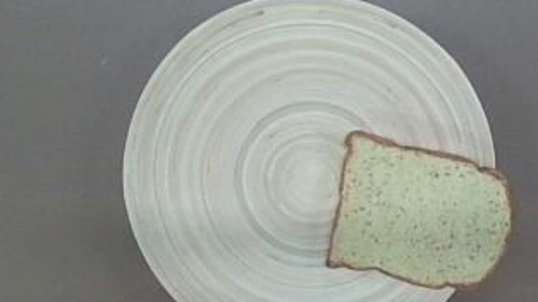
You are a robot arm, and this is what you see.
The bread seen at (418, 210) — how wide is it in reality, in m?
0.140 m.

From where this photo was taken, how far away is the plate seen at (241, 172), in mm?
563 mm.

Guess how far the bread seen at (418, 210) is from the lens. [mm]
538 mm.

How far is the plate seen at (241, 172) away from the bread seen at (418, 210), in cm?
15.2 cm.

